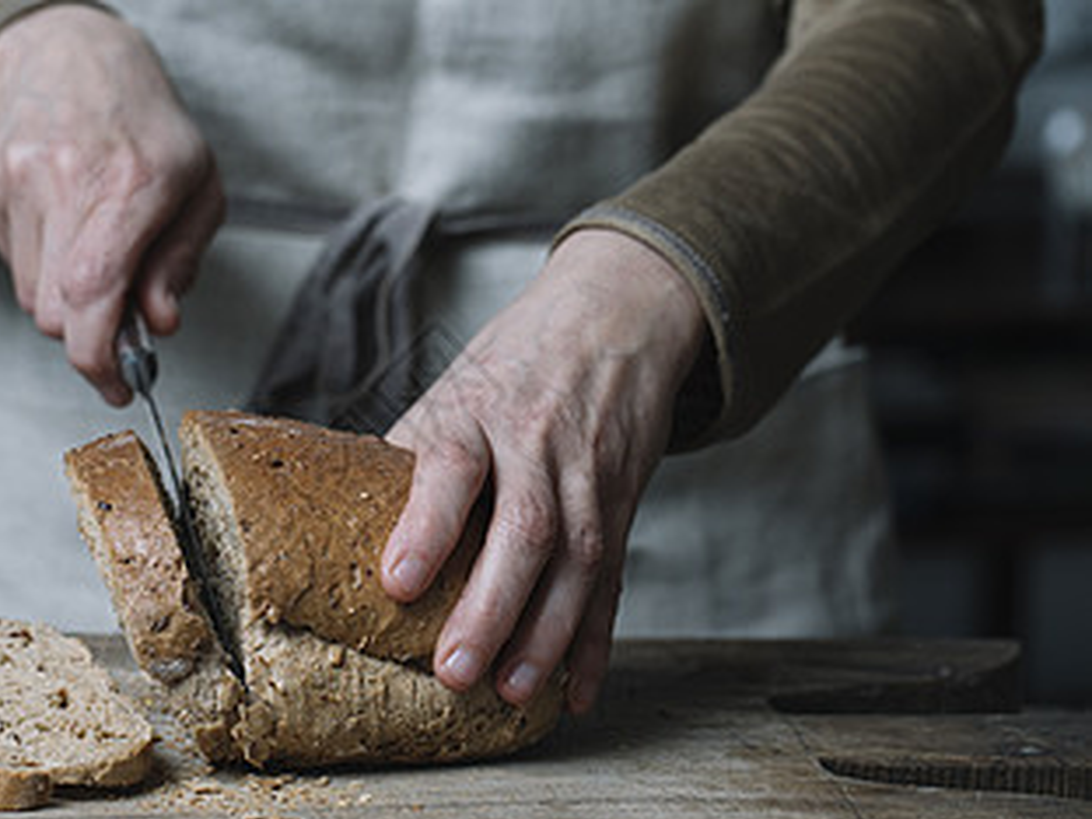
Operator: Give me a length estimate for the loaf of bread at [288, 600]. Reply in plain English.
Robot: Measured along its longest side, the loaf of bread at [288, 600] is about 17.7 cm.
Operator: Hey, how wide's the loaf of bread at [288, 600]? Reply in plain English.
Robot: The loaf of bread at [288, 600] measures 12.3 cm across.
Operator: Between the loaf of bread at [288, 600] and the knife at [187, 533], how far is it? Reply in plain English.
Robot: Between the knife at [187, 533] and the loaf of bread at [288, 600], the distance is 8.8 cm.
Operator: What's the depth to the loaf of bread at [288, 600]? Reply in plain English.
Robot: The depth of the loaf of bread at [288, 600] is 100.4 cm.
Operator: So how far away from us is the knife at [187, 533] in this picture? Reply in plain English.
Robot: Measured from the camera, the knife at [187, 533] is 108.0 cm away.
